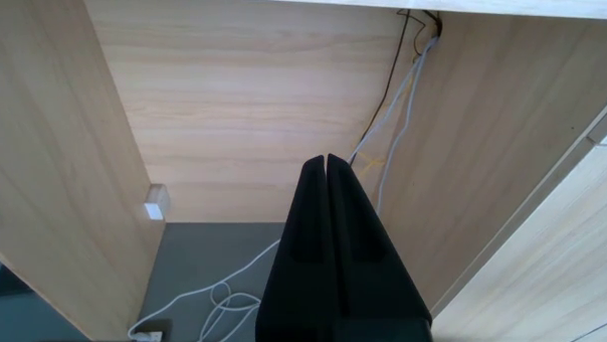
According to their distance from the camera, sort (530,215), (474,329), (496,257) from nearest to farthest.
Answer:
(530,215)
(496,257)
(474,329)

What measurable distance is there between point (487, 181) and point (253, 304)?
750mm

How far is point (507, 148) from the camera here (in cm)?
50.7

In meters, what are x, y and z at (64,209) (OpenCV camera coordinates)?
(-0.447, 0.073, 0.629)

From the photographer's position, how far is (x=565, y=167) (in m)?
0.416

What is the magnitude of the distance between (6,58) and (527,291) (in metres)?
0.938

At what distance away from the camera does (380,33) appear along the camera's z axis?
74.5 cm

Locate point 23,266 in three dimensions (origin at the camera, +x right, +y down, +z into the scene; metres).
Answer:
(-0.457, 0.155, 0.547)

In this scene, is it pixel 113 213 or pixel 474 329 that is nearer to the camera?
pixel 474 329

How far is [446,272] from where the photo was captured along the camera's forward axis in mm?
653

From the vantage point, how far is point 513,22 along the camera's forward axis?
502mm

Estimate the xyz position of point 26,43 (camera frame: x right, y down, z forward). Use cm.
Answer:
(-44.3, -20.4, 54.5)

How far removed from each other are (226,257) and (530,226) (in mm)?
862

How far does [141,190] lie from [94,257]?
0.255 meters

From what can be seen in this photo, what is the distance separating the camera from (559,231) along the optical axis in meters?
0.498

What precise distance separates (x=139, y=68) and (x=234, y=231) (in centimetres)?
59.9

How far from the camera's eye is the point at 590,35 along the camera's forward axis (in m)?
0.385

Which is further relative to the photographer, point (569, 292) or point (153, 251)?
point (153, 251)

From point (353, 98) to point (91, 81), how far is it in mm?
591

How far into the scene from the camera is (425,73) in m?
0.756

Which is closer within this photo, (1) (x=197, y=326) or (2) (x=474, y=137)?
(2) (x=474, y=137)

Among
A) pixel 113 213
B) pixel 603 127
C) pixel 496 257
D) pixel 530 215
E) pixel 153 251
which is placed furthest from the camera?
pixel 153 251

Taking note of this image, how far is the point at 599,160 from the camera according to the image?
0.400 meters
